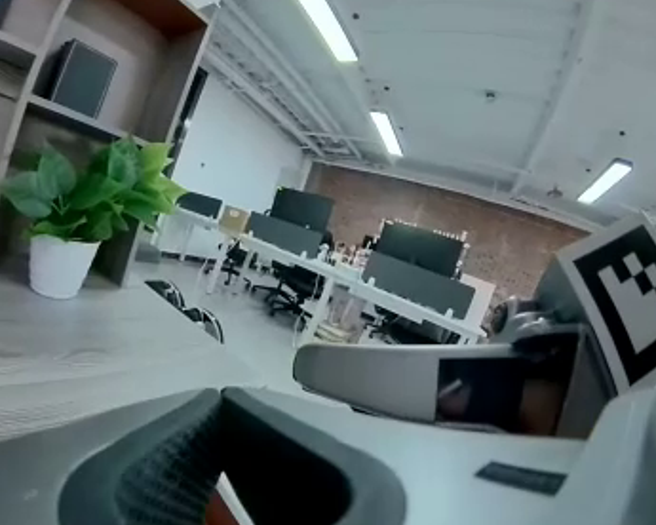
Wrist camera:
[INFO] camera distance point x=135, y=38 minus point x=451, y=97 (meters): -2.67
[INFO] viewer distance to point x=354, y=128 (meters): 4.49
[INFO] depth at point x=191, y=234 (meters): 3.56
